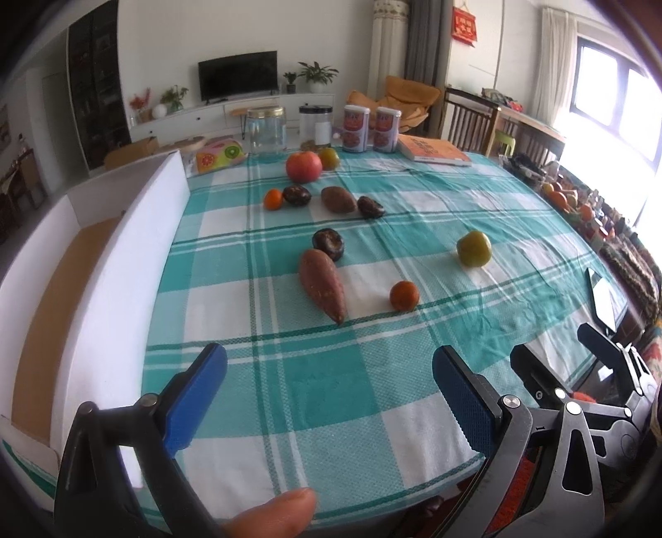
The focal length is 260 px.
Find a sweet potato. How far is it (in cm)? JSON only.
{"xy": [318, 273], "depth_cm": 25.7}
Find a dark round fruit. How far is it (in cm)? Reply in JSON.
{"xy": [327, 240], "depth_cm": 30.2}
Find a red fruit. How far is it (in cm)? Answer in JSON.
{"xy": [304, 165], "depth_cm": 43.1}
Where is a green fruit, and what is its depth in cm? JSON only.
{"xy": [474, 247], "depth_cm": 29.8}
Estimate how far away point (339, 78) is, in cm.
225.9
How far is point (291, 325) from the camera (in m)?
0.252
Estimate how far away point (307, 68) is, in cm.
209.2
